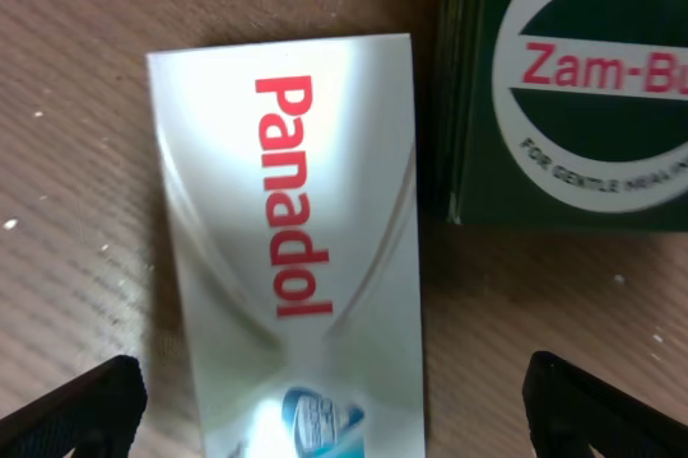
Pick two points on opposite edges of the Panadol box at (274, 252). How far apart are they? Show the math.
Physical size ≈ 4.9 cm
Endpoints: (176, 258), (416, 245)
Apparent size = √((416 − 176)² + (258 − 245)²) = 240 px
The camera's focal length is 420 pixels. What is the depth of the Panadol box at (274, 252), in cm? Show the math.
Depth = focal length × physical size / apparent size = 420 × 4.9 / 240 = 8.6 cm
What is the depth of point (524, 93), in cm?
8.2
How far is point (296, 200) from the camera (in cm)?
8.3
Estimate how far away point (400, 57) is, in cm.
8.0
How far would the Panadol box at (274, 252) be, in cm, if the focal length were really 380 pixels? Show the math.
Depth = focal length × physical size / apparent size = 380 × 4.9 / 240 = 7.8 cm
